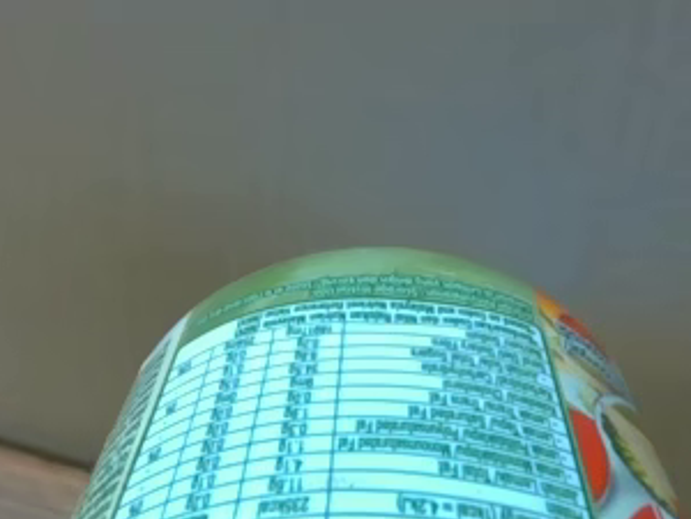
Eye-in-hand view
> Depth of pixel 533,81 from the viewer? I need it in cm. Reply in plain English.
Its depth is about 17.1 centimetres.
> Pixel 464,356 and pixel 611,303: which one is nearer to the camera? Reply in plain English.
The nearer one is pixel 464,356.
> camera to pixel 365,490 distance pls
I need it in cm. Reply in plain English.
Roughly 5.9 centimetres from the viewpoint.
